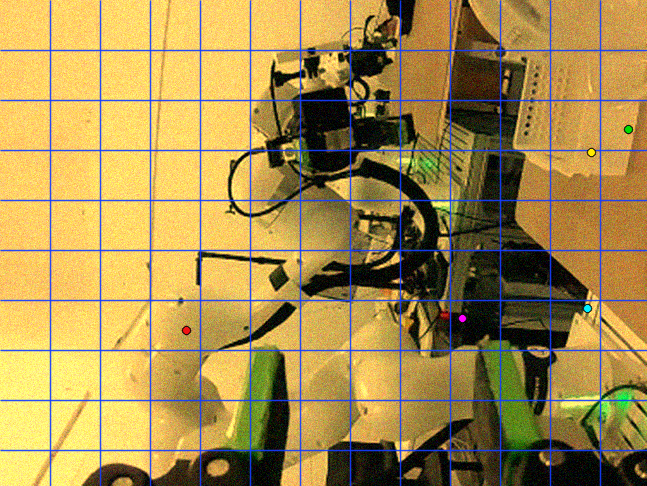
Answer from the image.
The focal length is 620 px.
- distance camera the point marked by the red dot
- 82.7 cm
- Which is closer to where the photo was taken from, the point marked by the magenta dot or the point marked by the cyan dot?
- the point marked by the cyan dot
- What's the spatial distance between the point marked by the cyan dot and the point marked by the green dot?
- 43.4 cm
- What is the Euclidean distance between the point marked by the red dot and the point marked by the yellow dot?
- 56.2 cm
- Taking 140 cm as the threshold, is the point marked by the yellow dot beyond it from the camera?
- nope
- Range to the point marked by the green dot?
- 64.4 cm
